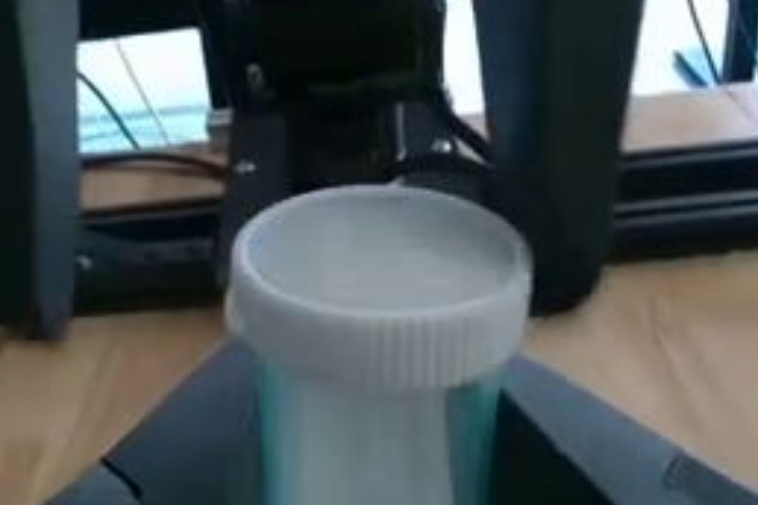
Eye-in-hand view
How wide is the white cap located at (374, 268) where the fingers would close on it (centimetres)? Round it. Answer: Around 3 cm, I'd say.
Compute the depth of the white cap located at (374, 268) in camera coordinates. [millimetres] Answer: Close to 86 mm.
